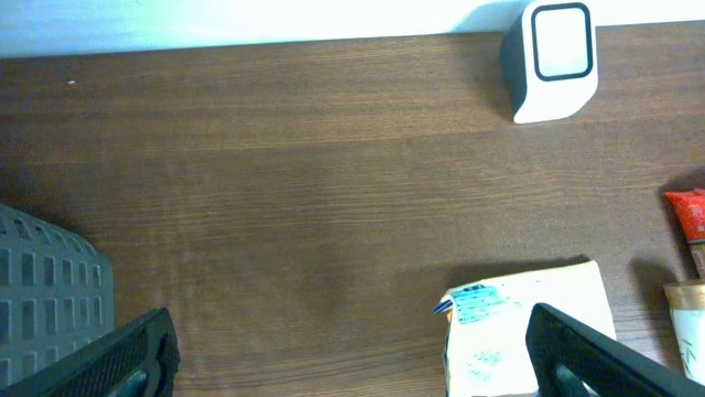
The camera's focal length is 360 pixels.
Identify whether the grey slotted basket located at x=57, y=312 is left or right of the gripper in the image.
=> I'd say left.
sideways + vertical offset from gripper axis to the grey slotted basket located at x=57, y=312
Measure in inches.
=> Shift 10 inches to the left and 6 inches down.
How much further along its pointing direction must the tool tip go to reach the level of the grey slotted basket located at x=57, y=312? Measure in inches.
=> Close to 6 inches.
